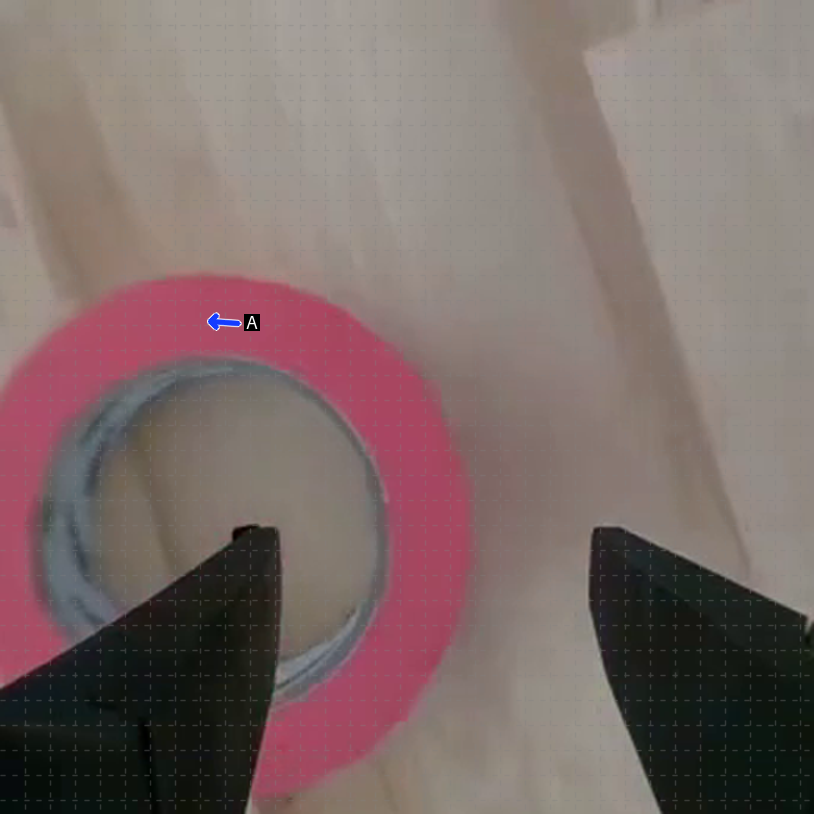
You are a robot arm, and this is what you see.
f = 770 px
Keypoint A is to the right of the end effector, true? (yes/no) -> no
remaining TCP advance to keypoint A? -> 2.9 inches
